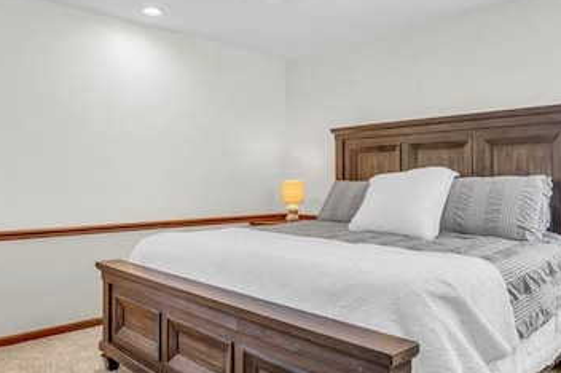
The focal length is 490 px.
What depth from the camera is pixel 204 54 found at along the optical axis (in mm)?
4489

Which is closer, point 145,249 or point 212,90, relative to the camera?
point 145,249

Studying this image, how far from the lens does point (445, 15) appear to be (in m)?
3.78

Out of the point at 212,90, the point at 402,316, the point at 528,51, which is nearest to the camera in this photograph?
the point at 402,316

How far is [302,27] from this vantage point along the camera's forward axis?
4.11 meters

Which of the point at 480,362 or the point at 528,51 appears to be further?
the point at 528,51

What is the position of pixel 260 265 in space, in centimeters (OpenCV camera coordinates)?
(-9, 34, 215)

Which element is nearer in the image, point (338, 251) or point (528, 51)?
point (338, 251)

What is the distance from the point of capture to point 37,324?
3461mm

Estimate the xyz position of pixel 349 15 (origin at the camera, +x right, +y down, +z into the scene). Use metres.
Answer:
(0.54, -1.33, 3.79)

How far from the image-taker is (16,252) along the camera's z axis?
338 centimetres

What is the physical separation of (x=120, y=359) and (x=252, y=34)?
9.45ft

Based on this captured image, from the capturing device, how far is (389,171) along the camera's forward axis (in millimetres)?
4022

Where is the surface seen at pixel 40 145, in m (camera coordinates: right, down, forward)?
(-1.72, -0.29, 3.48)

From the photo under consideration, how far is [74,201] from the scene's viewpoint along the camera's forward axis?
3657 millimetres

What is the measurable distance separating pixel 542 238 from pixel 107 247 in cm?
303

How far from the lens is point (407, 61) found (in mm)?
4104

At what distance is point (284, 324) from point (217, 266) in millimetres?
657

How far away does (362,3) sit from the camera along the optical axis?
3.55 meters

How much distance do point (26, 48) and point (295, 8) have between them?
196cm

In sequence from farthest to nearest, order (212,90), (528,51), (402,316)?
(212,90) > (528,51) > (402,316)

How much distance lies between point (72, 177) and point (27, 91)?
68cm

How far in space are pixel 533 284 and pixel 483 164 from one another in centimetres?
140
